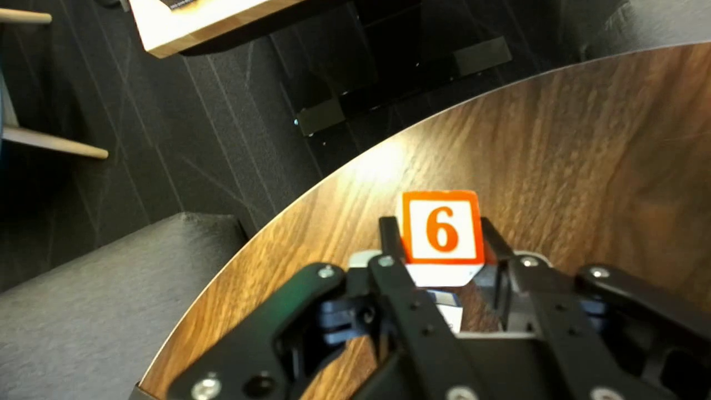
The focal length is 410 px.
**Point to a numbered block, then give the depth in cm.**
column 444, row 229, 14.9 centimetres

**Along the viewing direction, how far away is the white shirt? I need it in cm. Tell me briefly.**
I can't find the white shirt in this picture.

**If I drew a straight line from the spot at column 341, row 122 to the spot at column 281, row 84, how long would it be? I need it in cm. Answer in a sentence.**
distance from the spot at column 341, row 122 to the spot at column 281, row 84 is roughly 27.8 centimetres

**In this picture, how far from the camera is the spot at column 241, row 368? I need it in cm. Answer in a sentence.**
The distance between the lens and the spot at column 241, row 368 is 8.4 centimetres.

